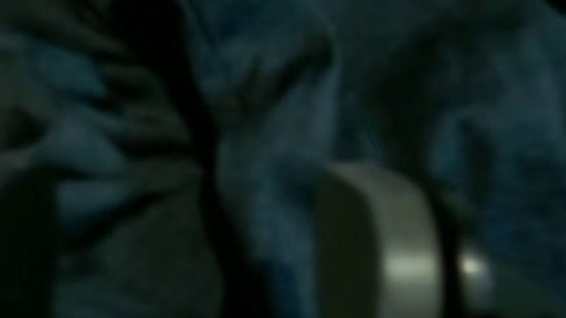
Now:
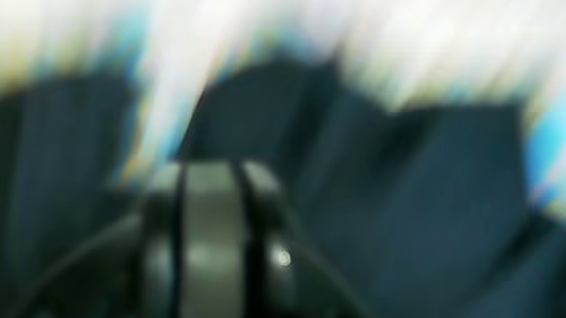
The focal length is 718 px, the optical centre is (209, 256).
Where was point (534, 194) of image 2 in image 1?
out of view
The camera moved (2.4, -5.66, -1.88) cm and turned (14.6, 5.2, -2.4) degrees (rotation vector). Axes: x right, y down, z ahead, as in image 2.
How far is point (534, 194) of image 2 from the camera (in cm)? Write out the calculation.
In image 1: out of view, so can't triangulate
Depth by eye ≈ 31.7 cm
